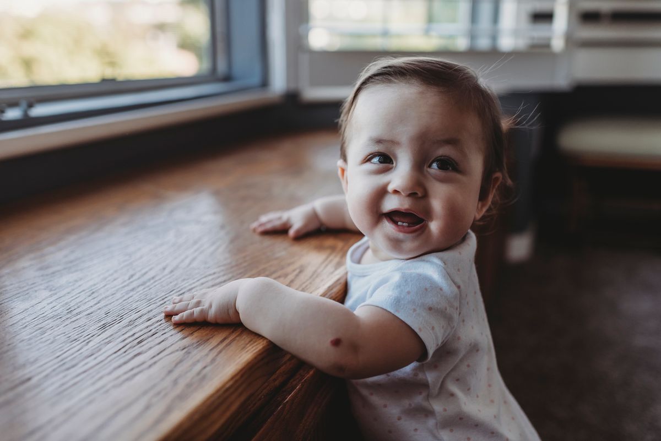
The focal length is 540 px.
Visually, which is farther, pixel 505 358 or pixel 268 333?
pixel 505 358

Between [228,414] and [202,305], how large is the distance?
0.15 m

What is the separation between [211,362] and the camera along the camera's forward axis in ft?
1.40

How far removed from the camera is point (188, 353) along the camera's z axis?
1.46ft

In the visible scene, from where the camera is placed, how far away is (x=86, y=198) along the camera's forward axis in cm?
94

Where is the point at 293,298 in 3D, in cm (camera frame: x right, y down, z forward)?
(-3, 7, 49)

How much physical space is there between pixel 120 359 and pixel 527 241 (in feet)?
6.89

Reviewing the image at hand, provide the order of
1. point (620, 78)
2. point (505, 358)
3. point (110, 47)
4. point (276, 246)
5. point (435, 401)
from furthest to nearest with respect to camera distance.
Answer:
point (620, 78), point (505, 358), point (110, 47), point (276, 246), point (435, 401)

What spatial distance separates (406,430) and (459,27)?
1.54 metres

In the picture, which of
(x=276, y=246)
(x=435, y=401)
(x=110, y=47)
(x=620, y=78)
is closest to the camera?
(x=435, y=401)

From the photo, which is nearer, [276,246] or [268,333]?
[268,333]

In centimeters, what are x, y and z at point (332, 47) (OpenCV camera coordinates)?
(1, -56, 174)

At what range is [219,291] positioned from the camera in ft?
1.69

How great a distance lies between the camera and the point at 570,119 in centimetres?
237

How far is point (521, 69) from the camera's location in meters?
1.87

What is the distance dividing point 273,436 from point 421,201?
0.26m

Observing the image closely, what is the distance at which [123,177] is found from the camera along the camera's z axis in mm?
1102

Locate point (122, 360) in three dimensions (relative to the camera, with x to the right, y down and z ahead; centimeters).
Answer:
(-17, 11, 43)

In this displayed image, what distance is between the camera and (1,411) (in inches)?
14.4

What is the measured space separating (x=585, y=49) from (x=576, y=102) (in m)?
0.39

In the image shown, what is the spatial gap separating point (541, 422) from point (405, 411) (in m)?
0.87

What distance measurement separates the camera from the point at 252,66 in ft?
5.74

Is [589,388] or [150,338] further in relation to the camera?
[589,388]
